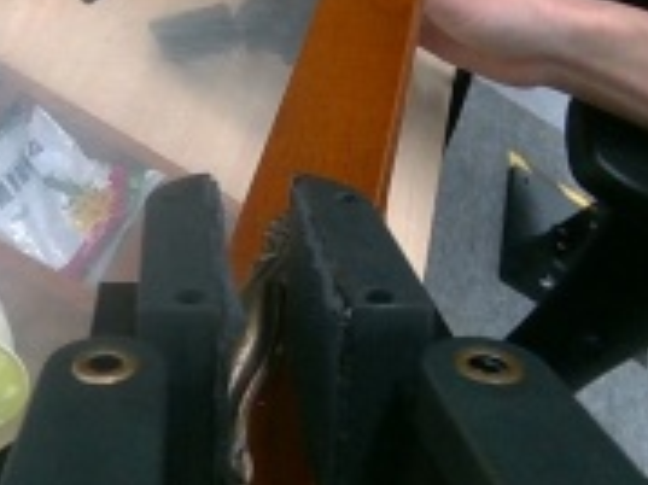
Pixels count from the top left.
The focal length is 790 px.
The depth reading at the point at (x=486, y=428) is 6.8 centimetres.
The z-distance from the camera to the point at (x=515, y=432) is 6.8 centimetres.
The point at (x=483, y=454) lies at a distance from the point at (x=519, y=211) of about 161.6 centimetres.
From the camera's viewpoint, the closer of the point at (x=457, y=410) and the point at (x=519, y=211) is the point at (x=457, y=410).
